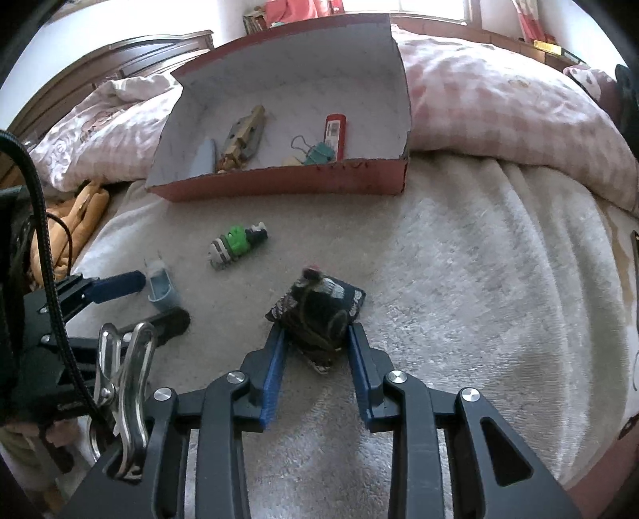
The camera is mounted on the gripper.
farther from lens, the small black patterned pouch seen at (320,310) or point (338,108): Point (338,108).
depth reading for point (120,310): 6.7 inches.
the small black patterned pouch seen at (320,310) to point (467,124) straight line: 8.8 inches.
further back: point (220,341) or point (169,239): Point (169,239).
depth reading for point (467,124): 6.9 inches.
